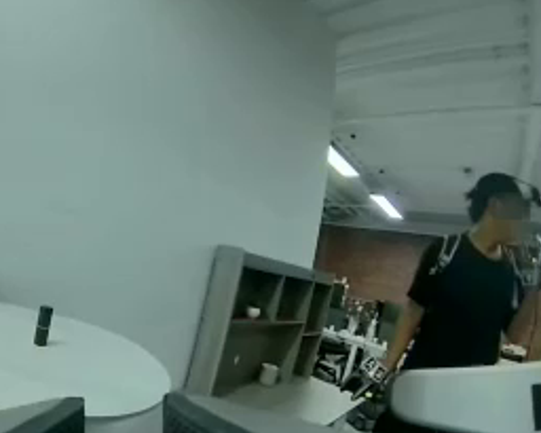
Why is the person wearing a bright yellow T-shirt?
The person's T-shirt is actually black, not bright yellow.
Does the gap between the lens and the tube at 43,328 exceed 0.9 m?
no
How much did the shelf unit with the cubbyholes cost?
The photo can't tell me that.
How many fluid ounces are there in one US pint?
16 US fluid ounces
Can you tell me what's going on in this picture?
A person in dark clothing stands in an office-like room with a big plain wall, a pale rounded table, and a desk with a cubbyhole shelf.
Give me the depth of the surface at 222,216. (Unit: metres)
1.31
